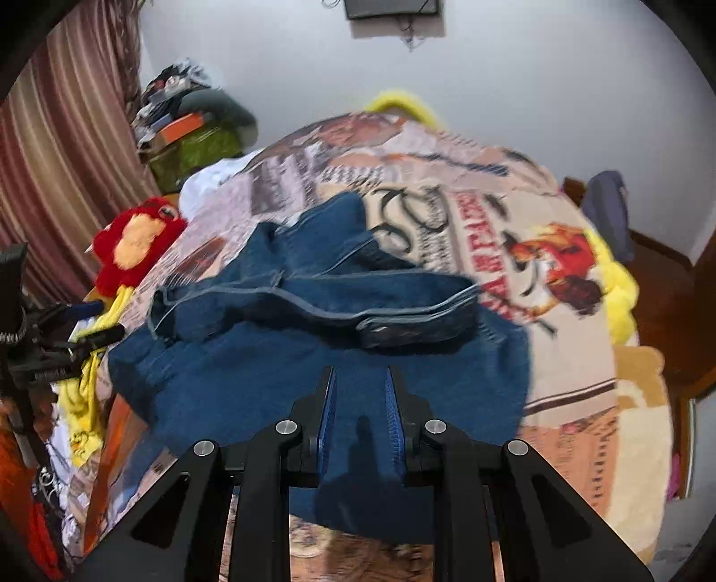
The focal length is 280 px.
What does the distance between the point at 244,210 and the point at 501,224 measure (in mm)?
457

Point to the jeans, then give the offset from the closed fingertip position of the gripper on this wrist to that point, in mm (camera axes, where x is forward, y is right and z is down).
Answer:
[313, 358], offset (95, -40, 11)

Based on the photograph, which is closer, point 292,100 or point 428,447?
point 428,447

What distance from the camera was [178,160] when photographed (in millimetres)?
1121

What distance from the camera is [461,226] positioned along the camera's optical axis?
303 mm

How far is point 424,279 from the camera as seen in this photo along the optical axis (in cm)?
22.8

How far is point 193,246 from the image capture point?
0.461 m

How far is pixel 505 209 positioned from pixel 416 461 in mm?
375

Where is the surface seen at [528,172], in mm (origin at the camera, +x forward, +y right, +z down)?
(446, 348, -268)

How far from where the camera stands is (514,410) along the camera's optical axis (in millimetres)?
179

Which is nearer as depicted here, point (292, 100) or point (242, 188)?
point (242, 188)

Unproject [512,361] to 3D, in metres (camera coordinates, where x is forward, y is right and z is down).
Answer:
(0.205, 0.129, 0.051)

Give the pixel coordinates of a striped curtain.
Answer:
(58, 170)

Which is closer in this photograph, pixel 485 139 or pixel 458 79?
pixel 458 79

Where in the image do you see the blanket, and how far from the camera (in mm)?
[470, 215], 313 mm

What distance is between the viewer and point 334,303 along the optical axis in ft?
0.781

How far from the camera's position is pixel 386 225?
31.8 cm

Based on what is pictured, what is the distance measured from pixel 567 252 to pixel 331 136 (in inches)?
20.94

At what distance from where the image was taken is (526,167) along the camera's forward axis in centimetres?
45.7

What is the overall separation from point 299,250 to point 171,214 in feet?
1.696
